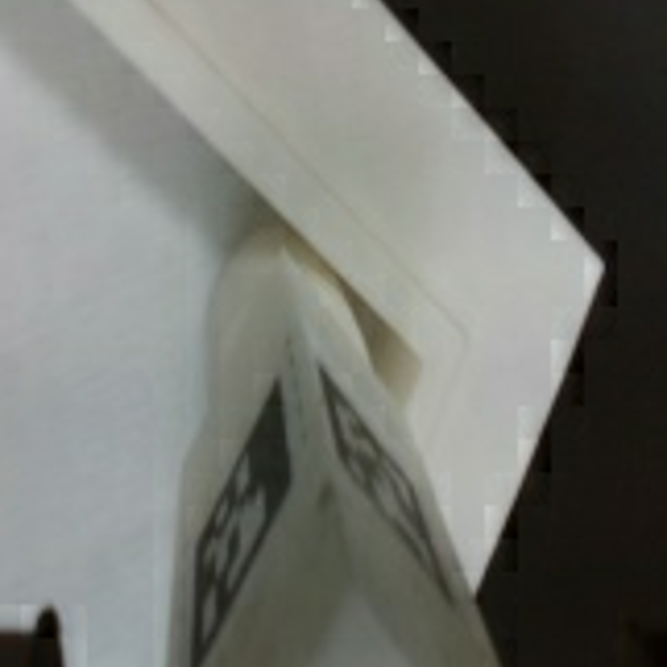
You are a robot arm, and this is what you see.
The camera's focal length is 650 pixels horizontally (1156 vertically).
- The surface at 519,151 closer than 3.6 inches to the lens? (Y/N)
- N
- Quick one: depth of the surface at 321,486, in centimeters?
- The surface at 321,486 sits about 7.0 centimeters away.
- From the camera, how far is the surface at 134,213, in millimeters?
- Somewhere near 140 millimeters.
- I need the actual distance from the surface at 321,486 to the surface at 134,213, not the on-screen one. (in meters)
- About 0.085 meters apart.
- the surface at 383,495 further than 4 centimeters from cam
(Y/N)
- Y
